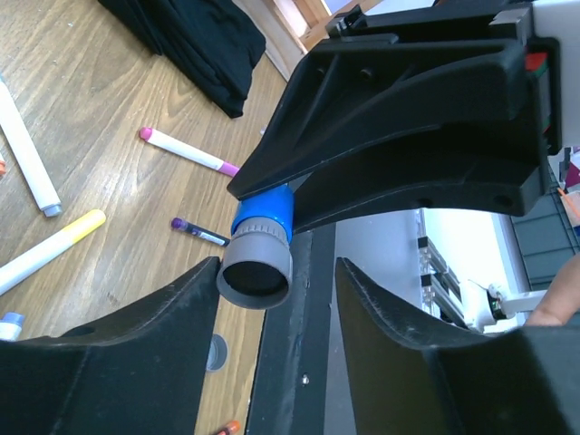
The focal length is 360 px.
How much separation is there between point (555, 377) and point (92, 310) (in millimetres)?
280

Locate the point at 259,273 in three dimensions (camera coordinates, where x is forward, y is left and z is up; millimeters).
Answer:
(142, 13, -21)

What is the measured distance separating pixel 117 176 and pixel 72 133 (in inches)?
1.77

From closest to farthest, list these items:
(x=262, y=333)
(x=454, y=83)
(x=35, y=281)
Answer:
1. (x=454, y=83)
2. (x=35, y=281)
3. (x=262, y=333)

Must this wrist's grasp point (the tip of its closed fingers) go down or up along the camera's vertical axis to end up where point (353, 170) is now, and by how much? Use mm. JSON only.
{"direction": "up", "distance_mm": 44}

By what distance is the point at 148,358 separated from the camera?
0.076m

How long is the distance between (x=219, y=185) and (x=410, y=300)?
0.553m

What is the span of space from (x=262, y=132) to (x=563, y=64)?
1.316 feet

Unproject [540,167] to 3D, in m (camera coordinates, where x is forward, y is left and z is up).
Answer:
(0.132, -0.093, 0.021)

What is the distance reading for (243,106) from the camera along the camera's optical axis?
467 millimetres

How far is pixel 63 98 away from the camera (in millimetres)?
275

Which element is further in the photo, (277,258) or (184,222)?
(184,222)

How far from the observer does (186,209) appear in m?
0.345

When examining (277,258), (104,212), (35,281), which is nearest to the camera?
(277,258)

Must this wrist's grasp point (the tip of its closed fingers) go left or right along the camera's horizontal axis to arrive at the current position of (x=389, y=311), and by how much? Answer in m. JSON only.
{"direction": "right", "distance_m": 0.031}

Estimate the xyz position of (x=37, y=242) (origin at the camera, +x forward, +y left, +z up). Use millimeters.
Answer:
(235, 170, -14)

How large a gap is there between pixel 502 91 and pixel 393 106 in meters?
0.034

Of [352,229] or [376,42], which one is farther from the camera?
[352,229]

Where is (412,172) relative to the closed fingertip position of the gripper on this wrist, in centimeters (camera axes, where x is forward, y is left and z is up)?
(0.8, -6.0, 4.1)

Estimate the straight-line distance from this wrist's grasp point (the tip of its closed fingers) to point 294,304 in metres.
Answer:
0.303

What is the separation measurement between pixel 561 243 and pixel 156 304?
2.541 m

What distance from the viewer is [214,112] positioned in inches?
16.39

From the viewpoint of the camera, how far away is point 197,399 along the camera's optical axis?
0.372 ft

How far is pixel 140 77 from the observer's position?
13.49 inches

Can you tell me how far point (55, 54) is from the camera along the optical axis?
0.918 ft

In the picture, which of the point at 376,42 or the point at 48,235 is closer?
the point at 376,42

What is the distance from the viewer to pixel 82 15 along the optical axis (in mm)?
308
